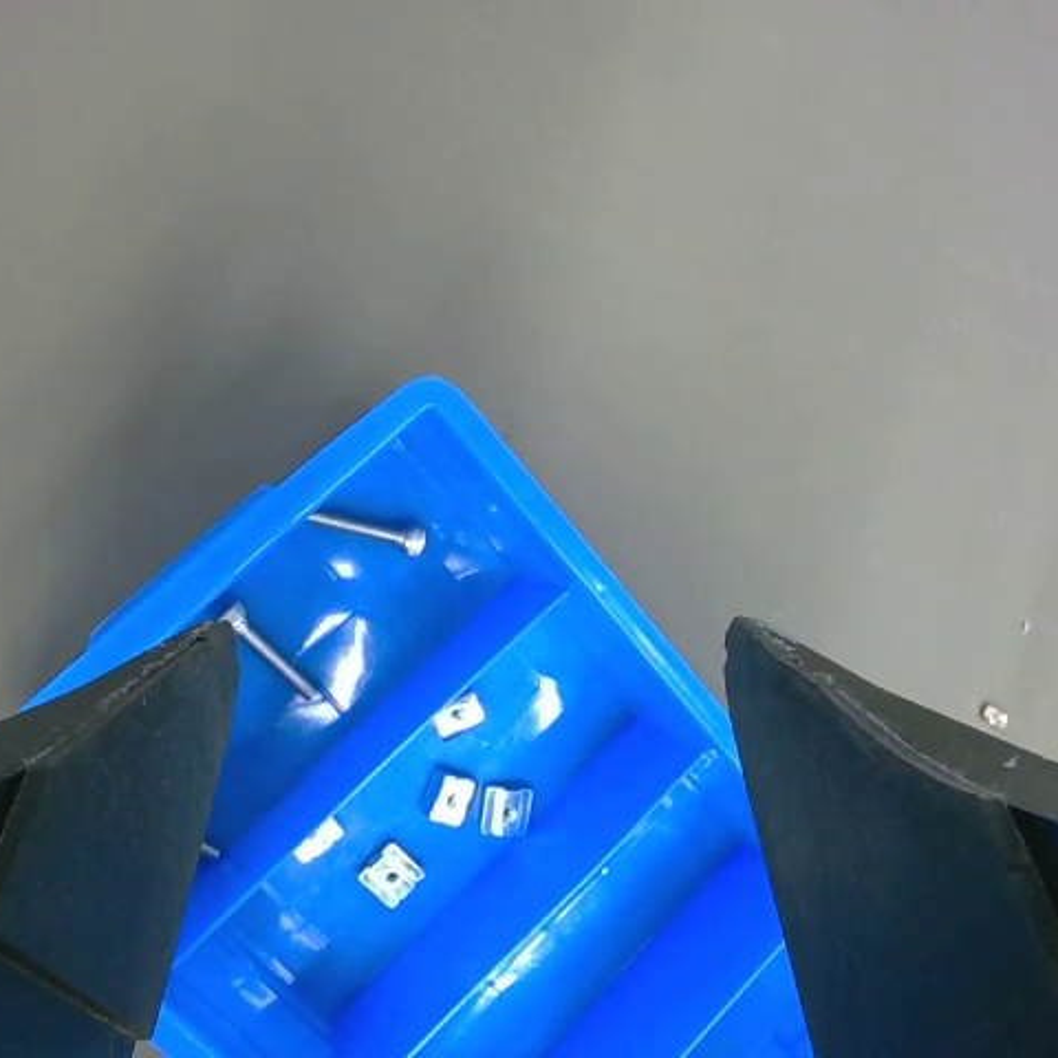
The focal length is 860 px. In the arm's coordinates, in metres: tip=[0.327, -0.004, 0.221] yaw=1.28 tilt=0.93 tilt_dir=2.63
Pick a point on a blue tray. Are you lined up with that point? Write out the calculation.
Blue tray: pixel (616, 931)
Where the gripper would land if lowered vertically: (346, 592)
Offset right in the image ≈ 0.117 m
Offset up in the image ≈ -0.151 m
Image right, in the arm's axes = (cos(yaw), sin(yaw)) = (cos(1.28), sin(1.28)) = (0.287, 0.958)
Image up, in the arm's axes = (-sin(yaw), cos(yaw)) = (-0.958, 0.287)
Move = offset right · image right + offset up · image up = 0.117 · (0.287, 0.958) + (-0.151) · (-0.958, 0.287) = (0.178, 0.069) m
Target = tip + move = (0.327, -0.004) + (0.178, 0.069) = (0.505, 0.065) m
Length of the move = √(0.178² + 0.069²) = 0.191 m
Lined up (within 0.02 m)? 0.191 ≥ 0.02, so no
